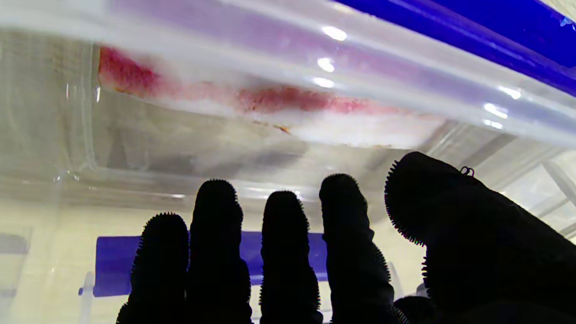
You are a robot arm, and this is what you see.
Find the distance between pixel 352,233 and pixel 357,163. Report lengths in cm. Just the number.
7.9
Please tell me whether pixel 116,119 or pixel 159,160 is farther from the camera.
pixel 159,160
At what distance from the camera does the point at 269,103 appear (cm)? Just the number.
12.2
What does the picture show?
Black gripper fingers reach toward a clear plastic container with blue strips, with a long pink-and-white piece that looks like meat visible in it.
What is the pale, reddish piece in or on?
A clear plastic container
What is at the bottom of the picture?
Black gripper fingers with ridged edges are at the bottom.
